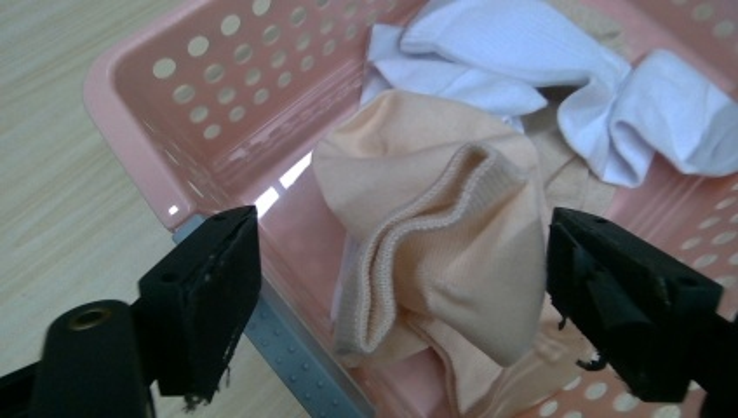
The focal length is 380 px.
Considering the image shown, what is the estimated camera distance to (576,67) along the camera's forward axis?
0.637 feet

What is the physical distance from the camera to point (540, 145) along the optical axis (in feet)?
0.611

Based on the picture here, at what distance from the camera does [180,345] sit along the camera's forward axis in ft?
0.209

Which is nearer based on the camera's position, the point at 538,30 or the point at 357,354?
the point at 357,354

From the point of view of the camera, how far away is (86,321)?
6.1 centimetres

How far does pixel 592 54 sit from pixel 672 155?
2.65 inches

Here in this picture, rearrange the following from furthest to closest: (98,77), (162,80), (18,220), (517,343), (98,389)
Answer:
(18,220) > (162,80) > (98,77) > (517,343) > (98,389)

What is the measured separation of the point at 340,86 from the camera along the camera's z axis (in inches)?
8.51

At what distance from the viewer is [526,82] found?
18.5 cm

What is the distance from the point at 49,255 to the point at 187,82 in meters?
0.121

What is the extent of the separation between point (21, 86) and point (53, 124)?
32 millimetres

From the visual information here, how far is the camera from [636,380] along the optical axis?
0.065 m

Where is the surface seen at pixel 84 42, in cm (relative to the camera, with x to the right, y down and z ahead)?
(-16.9, -9.9, 22.3)

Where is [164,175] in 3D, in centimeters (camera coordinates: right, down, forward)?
(-6.3, -1.0, 11.5)

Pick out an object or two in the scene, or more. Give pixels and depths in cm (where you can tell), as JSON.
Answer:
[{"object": "peach sock", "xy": [436, 262], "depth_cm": 10.0}, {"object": "basket", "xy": [148, 114]}, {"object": "white sock", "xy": [524, 79], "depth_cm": 18.5}]

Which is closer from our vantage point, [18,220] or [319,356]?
[319,356]

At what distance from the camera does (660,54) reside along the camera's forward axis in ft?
0.727

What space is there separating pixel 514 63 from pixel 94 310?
0.200m
